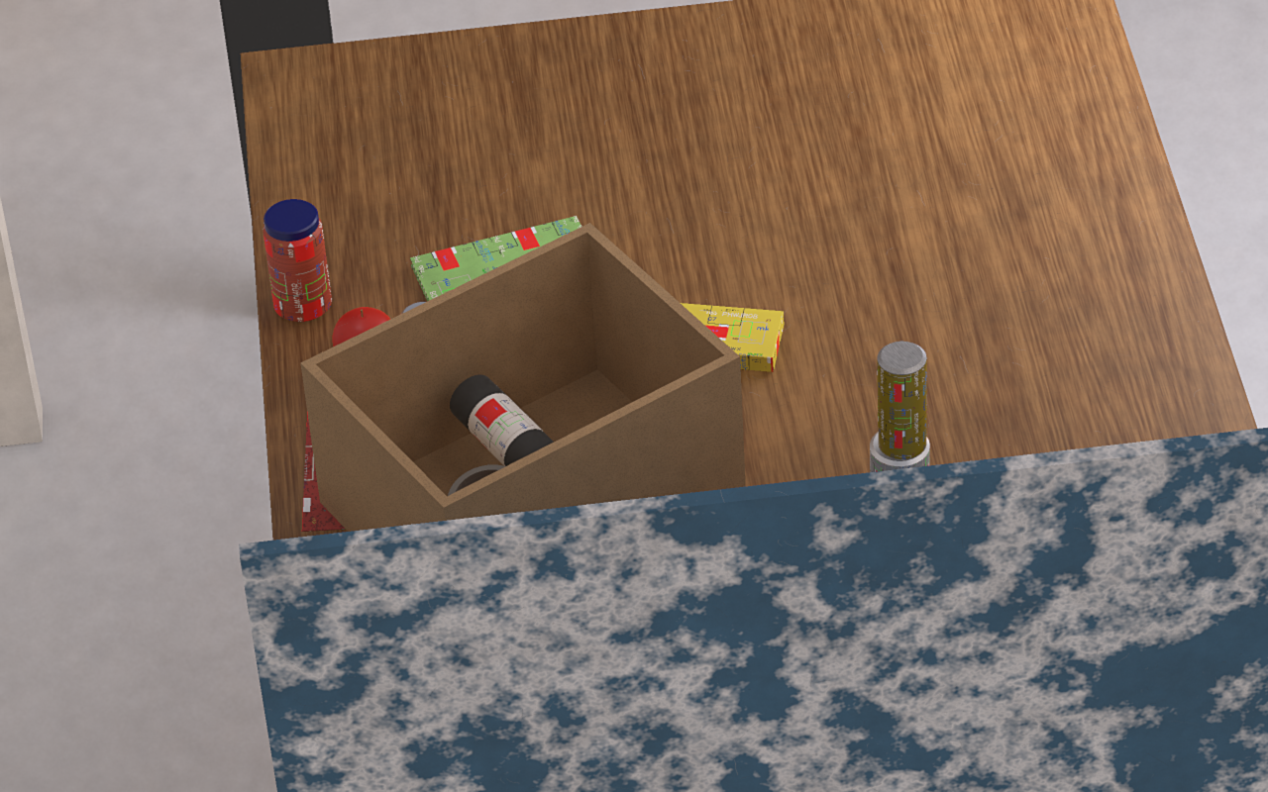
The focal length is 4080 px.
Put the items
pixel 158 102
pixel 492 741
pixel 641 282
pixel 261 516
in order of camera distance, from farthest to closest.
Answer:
pixel 158 102
pixel 261 516
pixel 641 282
pixel 492 741

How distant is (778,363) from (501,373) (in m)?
0.34

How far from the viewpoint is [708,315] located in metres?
4.96

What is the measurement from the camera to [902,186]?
5.16 metres

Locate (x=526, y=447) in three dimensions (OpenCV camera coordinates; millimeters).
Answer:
(-123, 60, 4674)

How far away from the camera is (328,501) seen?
4.76 metres

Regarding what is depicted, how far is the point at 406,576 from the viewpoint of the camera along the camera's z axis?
419.0 cm

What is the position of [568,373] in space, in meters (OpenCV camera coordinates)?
(-0.079, -0.027, 4.901)

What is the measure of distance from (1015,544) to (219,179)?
2.71m

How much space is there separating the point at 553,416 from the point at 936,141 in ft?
2.28

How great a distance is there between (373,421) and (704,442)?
1.294 feet

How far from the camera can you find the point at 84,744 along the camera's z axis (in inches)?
227.14

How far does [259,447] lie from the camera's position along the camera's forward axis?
20.372ft

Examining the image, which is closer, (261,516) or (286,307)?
(286,307)

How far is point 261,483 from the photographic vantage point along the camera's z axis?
20.179 feet

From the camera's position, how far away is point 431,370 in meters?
4.75

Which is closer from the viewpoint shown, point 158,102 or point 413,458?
point 413,458
